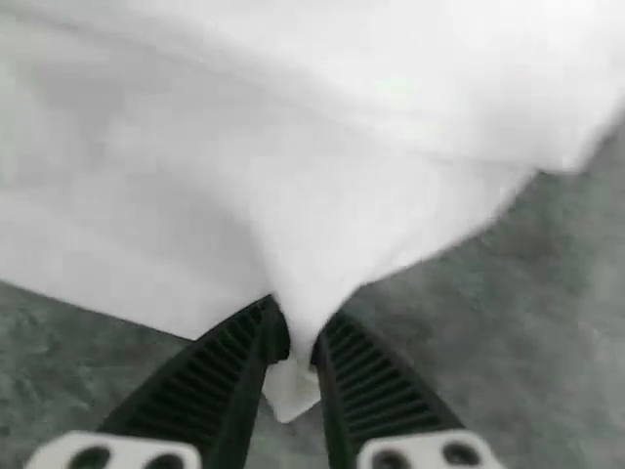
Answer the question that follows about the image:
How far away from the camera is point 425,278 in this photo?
0.13 metres

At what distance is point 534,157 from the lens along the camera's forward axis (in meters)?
0.12

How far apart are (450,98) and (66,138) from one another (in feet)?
0.32

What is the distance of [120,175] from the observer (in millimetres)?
110

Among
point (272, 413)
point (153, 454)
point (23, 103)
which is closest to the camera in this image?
point (153, 454)

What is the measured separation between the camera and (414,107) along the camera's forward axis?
0.376 feet

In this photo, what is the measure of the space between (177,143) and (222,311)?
1.79 inches

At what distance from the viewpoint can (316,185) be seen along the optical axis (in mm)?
116

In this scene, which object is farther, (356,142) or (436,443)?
(356,142)

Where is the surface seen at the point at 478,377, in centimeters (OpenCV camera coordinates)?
(4.7, 4.3, 13.4)

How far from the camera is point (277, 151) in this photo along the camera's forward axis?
0.375ft

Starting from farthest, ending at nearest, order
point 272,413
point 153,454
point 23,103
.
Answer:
point 272,413 > point 23,103 > point 153,454

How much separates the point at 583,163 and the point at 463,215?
1.52 inches

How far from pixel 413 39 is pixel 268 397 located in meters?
0.10

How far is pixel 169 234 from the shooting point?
11.3 cm

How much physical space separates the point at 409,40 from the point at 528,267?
0.239 ft

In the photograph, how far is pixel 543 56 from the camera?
120 millimetres

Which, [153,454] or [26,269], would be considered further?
[26,269]

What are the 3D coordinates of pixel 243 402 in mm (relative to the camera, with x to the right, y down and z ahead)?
(-17, 35, 94)

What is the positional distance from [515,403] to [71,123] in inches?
5.80

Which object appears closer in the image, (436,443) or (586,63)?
(436,443)

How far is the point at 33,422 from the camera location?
12.1 cm

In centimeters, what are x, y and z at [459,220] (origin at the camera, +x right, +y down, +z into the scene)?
(3.8, -0.4, 12.3)
